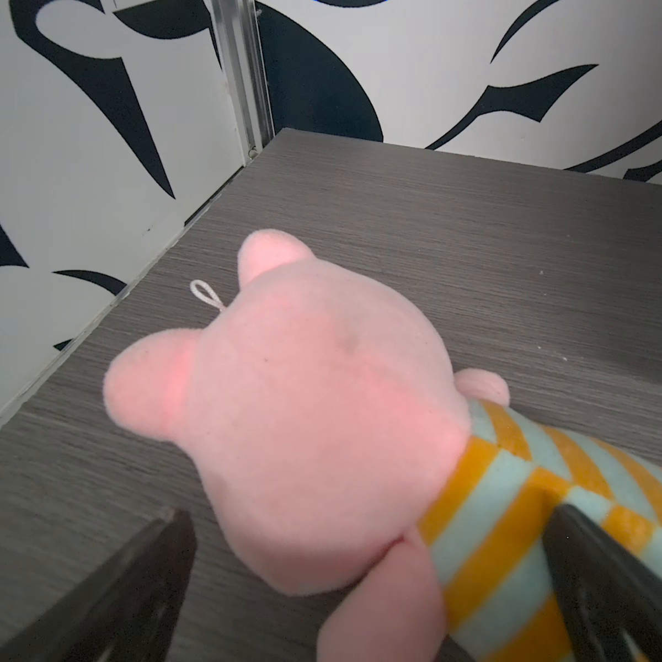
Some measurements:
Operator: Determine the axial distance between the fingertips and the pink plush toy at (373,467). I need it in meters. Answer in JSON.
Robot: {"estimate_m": 0.009}
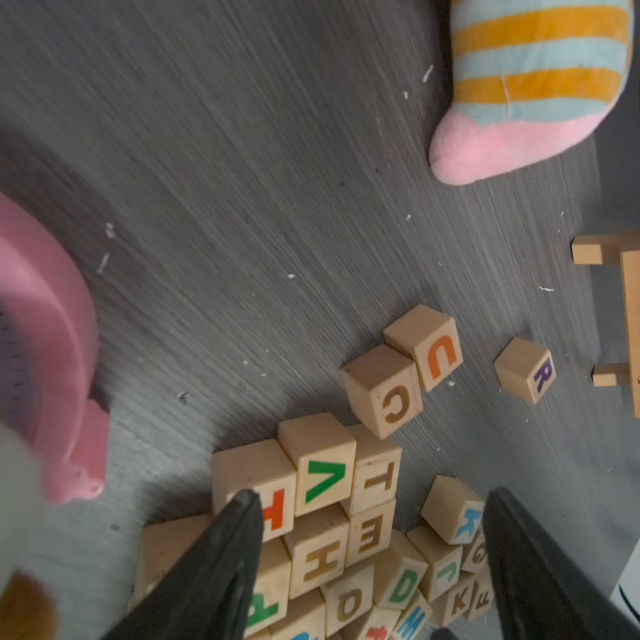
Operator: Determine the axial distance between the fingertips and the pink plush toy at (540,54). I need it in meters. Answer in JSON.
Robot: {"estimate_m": 0.097}
